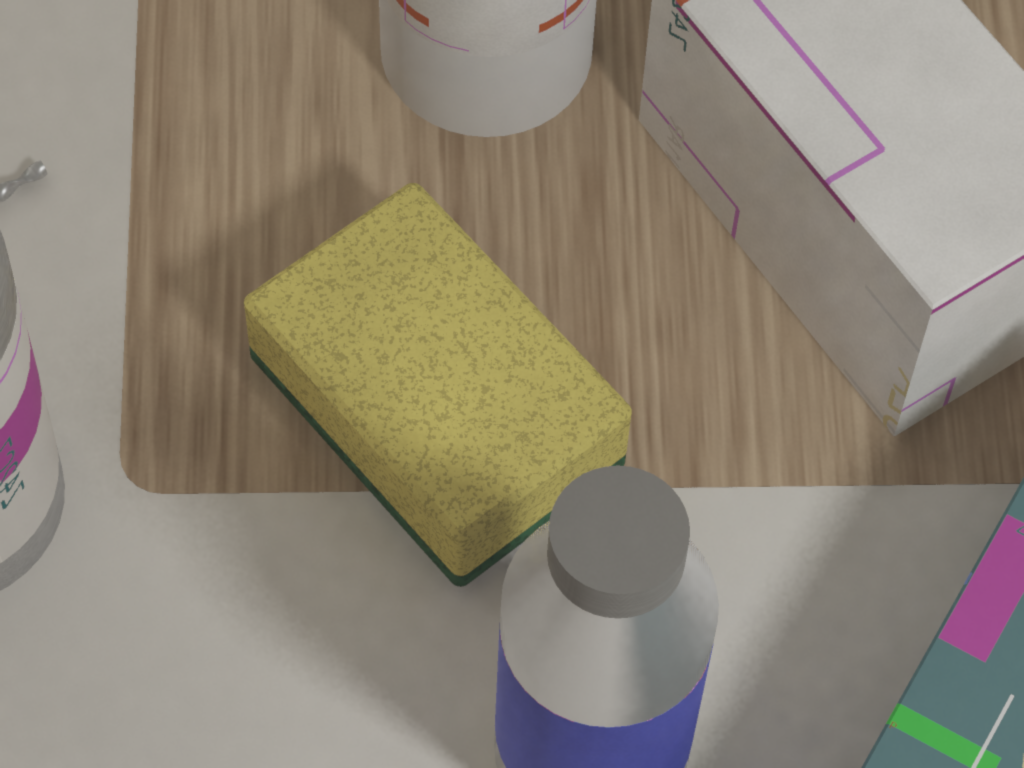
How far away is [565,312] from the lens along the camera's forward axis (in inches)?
31.80

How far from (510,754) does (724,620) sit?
7.8 cm

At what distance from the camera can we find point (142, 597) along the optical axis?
2.515ft

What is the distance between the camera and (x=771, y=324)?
80.7 centimetres

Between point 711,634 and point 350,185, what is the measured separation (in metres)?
0.213

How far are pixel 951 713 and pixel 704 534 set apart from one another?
0.353 ft

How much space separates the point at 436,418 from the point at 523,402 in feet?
0.074

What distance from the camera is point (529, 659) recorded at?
661 millimetres

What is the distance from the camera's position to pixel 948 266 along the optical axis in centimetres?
73.5

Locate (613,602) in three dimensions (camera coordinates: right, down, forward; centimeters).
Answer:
(2.1, 4.6, 63.2)

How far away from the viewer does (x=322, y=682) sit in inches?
29.80

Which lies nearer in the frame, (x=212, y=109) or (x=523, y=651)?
(x=523, y=651)

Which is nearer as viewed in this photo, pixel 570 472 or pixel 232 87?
pixel 570 472

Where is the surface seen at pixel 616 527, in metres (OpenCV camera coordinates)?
(0.022, 0.030, 0.635)

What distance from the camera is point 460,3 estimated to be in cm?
77.7

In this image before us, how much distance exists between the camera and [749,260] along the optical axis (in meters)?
0.816

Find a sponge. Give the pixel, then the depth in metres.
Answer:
(435, 381), 0.761 metres

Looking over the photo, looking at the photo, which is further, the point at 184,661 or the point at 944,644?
the point at 184,661
